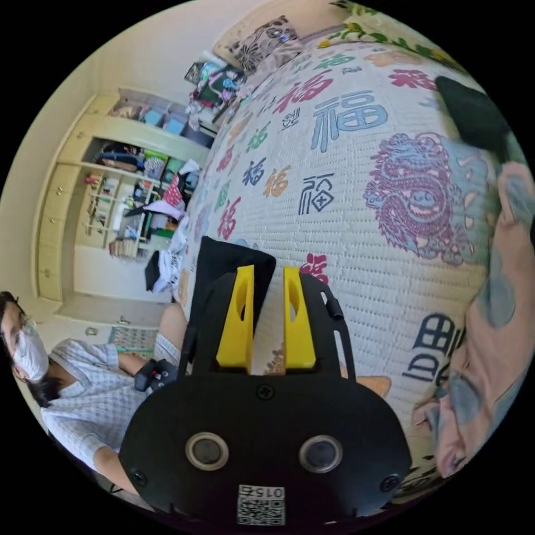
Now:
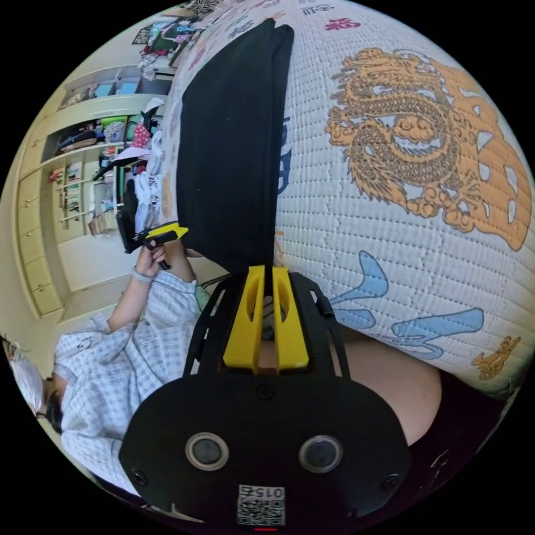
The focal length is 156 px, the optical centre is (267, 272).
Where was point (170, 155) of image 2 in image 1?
[190, 260]
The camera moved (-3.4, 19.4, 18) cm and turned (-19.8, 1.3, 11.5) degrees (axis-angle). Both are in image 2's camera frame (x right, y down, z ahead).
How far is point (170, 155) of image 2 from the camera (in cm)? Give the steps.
Same point in image 1: (190, 260)
Lens distortion: too large to triangulate
Estimated depth: about 35.9 cm
